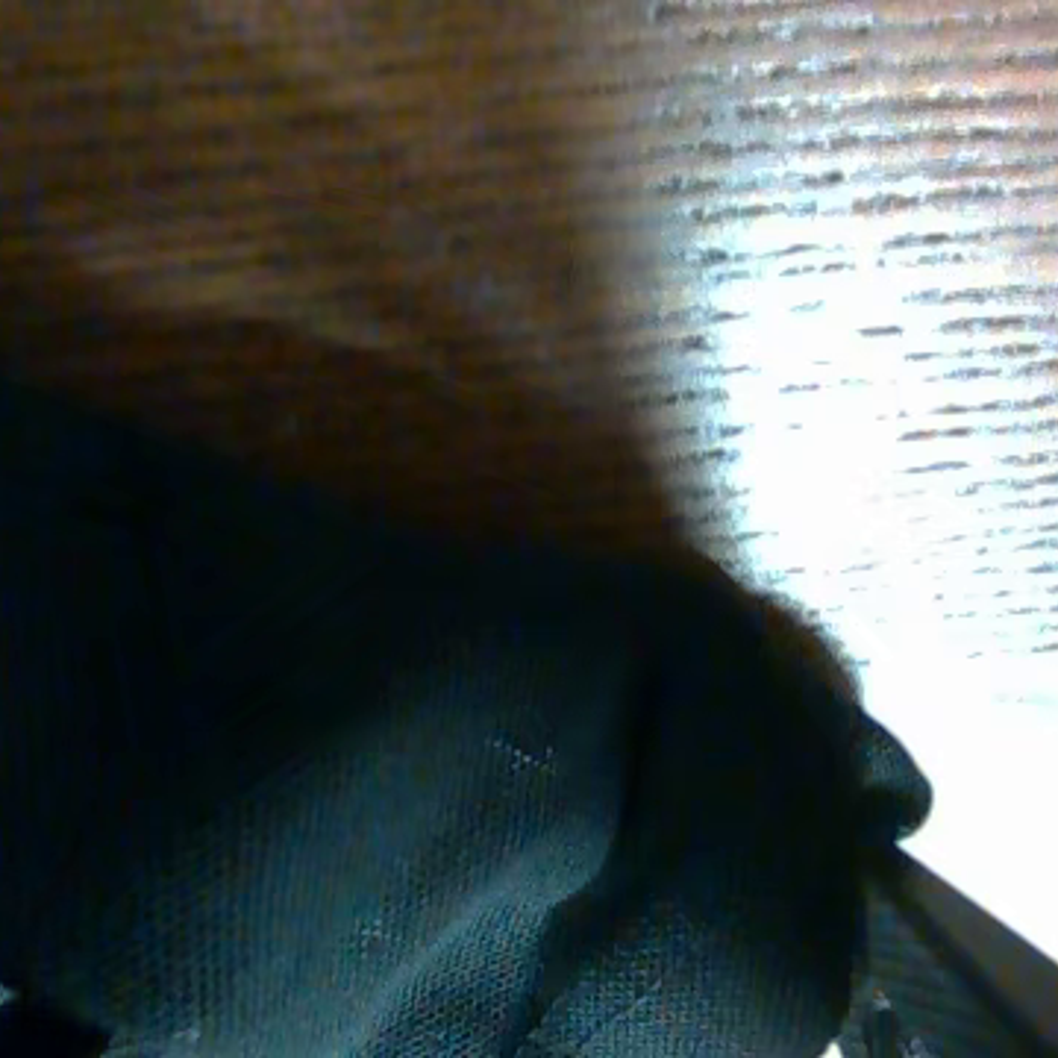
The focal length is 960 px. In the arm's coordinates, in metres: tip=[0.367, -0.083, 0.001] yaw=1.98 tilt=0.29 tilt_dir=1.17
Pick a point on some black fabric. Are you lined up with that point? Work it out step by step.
Black fabric: at (166, 750)
Spot straight below the gripper: (556, 876)
Offset right in the picture ≈ -0.029 m
Offset up in the picture ≈ 0.031 m
Picture right, in the arm's axes = (cos(yaw), sin(yaw)) = (cos(1.98), sin(1.98)) = (-0.398, 0.917)
Picture up, in the arm's axes = (-sin(yaw), cos(yaw)) = (-0.917, -0.398)
Move = offset right × picture right + offset up × picture up = -0.029 × (-0.398, 0.917) + 0.031 × (-0.917, -0.398) = (-0.017, -0.039) m
Target = tip + move = (0.367, -0.083) + (-0.017, -0.039) = (0.350, -0.122) m
Distance to move = √((-0.017)² + (-0.039)²) = 0.043 m
Lined up (within 0.02 m)? 0.043 ≥ 0.02, so no
